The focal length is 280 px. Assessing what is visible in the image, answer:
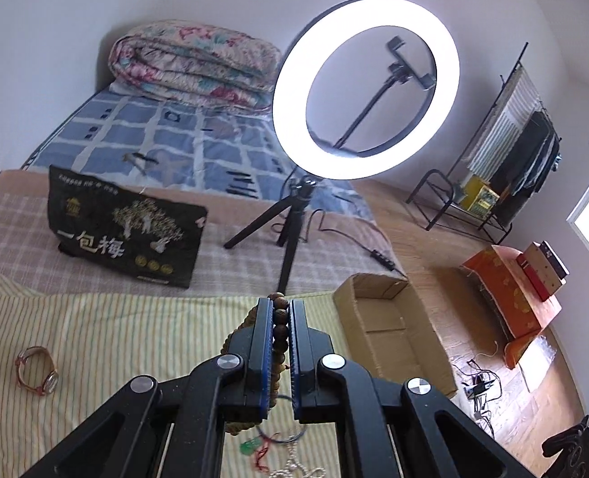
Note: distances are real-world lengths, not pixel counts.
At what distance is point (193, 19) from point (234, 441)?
158.0 centimetres

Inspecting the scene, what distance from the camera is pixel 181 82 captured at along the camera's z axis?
0.859 m

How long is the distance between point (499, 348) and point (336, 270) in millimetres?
1429

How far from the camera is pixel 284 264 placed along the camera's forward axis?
444mm

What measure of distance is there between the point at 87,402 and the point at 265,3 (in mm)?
1622

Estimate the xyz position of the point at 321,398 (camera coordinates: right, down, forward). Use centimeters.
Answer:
(0.8, 4.5, 6.9)

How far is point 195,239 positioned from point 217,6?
1.346 meters

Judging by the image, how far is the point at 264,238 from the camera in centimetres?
54.8

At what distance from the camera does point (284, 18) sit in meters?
1.125

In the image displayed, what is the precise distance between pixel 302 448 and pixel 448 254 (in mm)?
1822

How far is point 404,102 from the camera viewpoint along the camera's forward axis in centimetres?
167.3

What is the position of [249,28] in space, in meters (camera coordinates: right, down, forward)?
(-0.216, -1.086, 1.117)

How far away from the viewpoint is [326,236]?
2.099 ft

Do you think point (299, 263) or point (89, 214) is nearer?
point (89, 214)

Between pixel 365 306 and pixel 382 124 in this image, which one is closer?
pixel 365 306

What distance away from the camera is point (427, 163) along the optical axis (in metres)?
2.098

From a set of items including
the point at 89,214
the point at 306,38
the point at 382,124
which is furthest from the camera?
the point at 382,124

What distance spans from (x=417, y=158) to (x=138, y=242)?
2.212m

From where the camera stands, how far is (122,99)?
781mm

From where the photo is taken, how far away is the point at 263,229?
22.18 inches

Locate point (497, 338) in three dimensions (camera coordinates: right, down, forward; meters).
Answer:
(1.242, 0.603, 1.277)

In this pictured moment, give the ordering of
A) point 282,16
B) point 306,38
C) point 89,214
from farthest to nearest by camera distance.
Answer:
point 282,16 → point 89,214 → point 306,38
